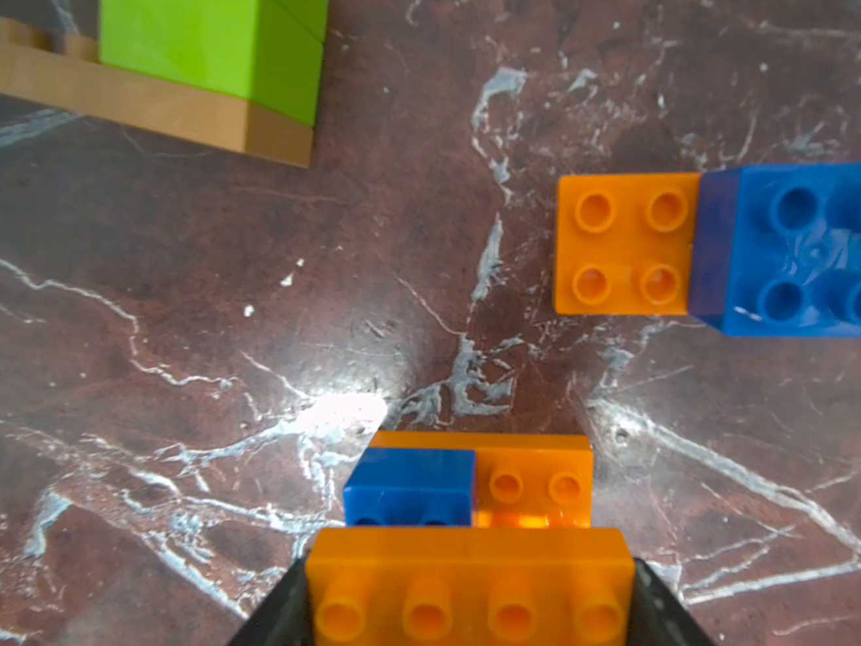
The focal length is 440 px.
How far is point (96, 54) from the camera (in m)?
0.092
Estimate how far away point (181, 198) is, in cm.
12.6
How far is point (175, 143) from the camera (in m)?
0.122
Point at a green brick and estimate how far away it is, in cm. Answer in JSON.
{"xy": [195, 29], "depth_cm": 8.6}
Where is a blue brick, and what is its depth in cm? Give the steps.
Position in the image: (798, 231)
Opposite edges: (803, 166), (803, 337)
Span in pixels = 337 - 166 = 171 px
Real span ~ 3.1 cm
Depth = focal length * real span / span in pixels = 440 * 3.1 / 171 = 8.0 cm
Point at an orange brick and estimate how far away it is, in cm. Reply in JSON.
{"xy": [623, 217], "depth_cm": 10.5}
